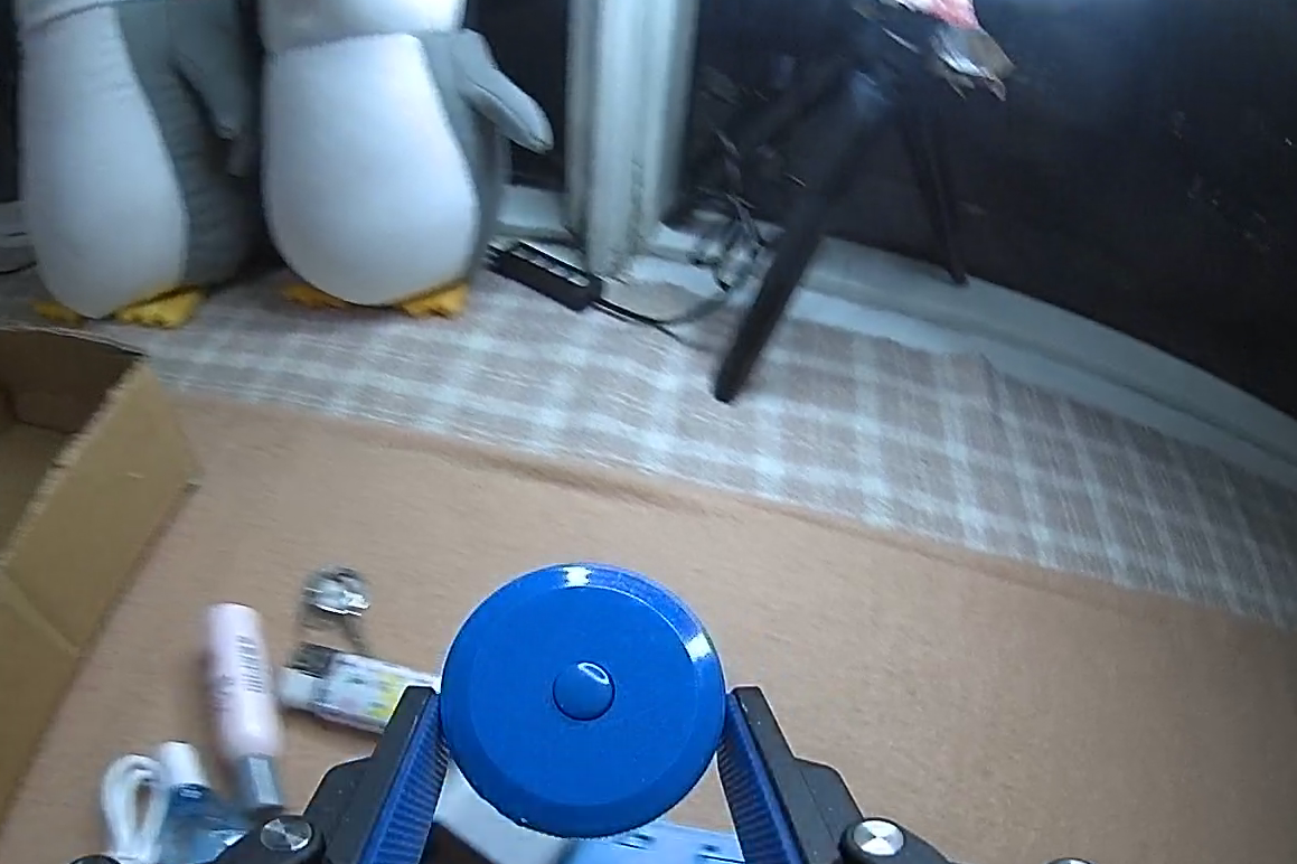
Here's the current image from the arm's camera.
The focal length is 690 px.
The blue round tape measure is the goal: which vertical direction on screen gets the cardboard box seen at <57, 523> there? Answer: down
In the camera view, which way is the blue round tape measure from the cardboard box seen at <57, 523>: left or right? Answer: right
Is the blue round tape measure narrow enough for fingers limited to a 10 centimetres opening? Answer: yes
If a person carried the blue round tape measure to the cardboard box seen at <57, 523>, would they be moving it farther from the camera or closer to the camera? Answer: farther
